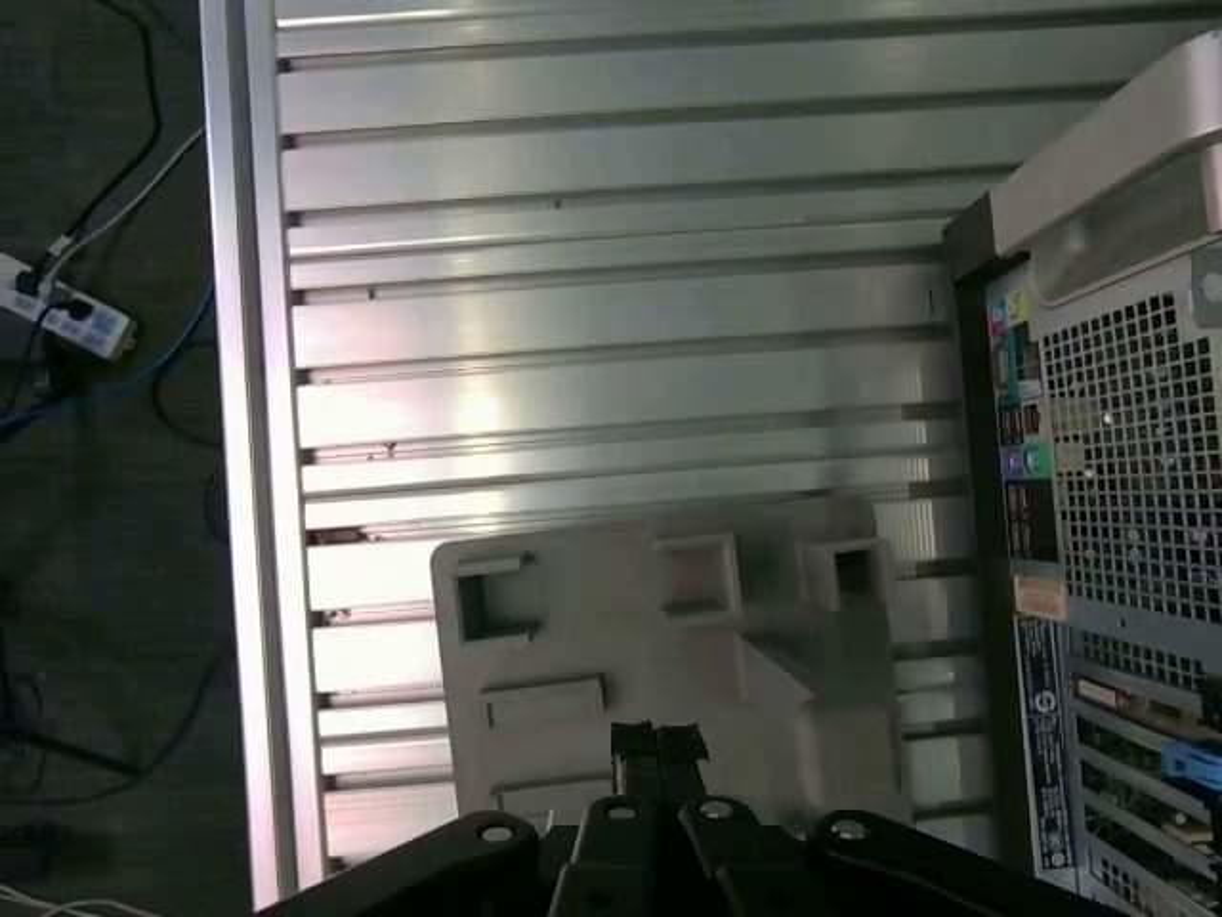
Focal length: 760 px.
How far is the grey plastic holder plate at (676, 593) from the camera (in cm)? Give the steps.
Physical span: about 21.6 cm
Edges: (445, 694), (890, 656)
Apparent span = sqrt((890 - 445)^2 + (694 - 656)^2) = 447 px
Distance = focal length * physical span / apparent span = 760 * 21.6 / 447 = 36.7 cm
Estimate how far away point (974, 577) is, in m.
0.375
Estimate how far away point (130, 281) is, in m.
1.206
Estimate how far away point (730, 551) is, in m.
0.327
